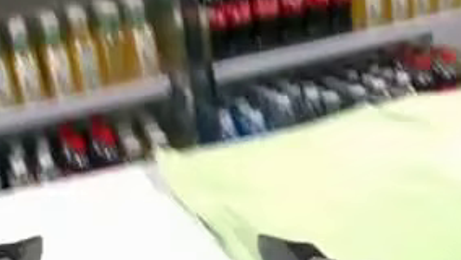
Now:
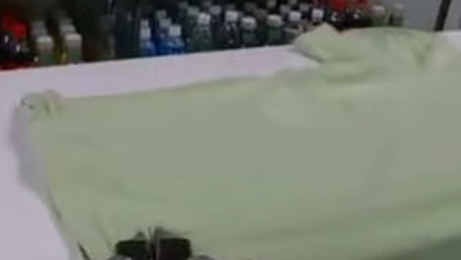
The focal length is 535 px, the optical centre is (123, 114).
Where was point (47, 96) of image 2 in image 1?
hidden
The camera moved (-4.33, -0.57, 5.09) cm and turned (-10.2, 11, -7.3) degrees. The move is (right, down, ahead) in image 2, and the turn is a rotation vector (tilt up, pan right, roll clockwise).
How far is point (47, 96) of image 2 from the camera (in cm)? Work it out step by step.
Same point in image 1: hidden, so can't triangulate
Depth ≈ 49.2 cm
